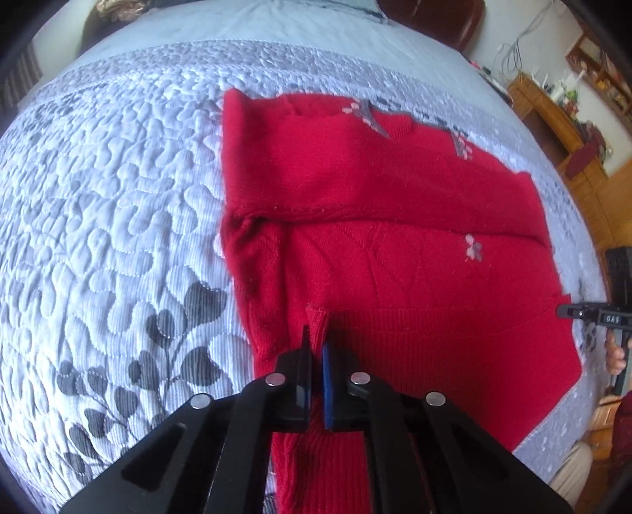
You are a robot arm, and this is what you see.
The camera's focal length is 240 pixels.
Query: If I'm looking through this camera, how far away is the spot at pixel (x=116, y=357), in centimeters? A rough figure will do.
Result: The spot at pixel (x=116, y=357) sits about 9 centimeters away.
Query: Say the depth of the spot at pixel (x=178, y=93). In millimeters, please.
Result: 188 millimeters from the camera.
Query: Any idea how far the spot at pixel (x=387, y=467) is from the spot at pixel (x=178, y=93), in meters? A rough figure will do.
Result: It's about 0.33 meters.
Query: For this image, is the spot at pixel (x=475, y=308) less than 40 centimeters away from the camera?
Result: Yes
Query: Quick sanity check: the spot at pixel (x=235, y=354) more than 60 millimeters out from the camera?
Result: Yes
